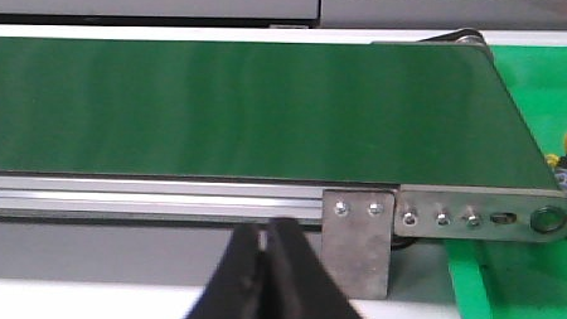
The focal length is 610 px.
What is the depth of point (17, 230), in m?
0.375
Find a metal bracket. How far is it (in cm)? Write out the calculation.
Pixel: (358, 217)
Opposite edges: (321, 242), (389, 245)
Span in pixels = √((389 - 321)² + (245 - 242)²) = 68 px
True span ≈ 3.3 cm
Depth = focal length × true span / span in pixels = 610 × 3.3 / 68 = 29.6 cm
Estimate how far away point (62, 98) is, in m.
0.363
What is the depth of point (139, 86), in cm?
37.3
